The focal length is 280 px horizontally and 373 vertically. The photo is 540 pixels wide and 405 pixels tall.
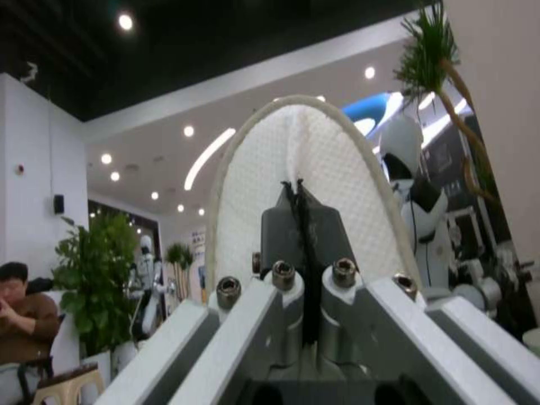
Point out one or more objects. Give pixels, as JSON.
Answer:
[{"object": "slipper", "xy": [337, 191]}]

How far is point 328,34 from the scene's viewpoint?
370.8 centimetres

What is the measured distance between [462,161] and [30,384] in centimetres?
313.3

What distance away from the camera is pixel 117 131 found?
383.8 centimetres

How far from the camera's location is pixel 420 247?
0.968m

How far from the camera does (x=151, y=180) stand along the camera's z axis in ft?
16.941

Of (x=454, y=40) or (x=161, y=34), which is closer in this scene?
(x=454, y=40)

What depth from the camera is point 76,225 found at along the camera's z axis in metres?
3.219

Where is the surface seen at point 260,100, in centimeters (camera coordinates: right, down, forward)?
(-16.4, -111.3, 403.1)

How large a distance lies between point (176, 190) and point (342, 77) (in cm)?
371.9

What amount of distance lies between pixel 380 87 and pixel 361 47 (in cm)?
105.4

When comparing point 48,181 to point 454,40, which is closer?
point 454,40

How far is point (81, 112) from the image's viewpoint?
380.9 cm

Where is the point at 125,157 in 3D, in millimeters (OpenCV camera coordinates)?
(-2347, -522, 4375)

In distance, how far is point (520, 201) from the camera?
1.514 meters

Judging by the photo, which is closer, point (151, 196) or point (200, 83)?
point (200, 83)

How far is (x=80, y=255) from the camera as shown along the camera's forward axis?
9.629 feet

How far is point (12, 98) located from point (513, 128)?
171.46 inches
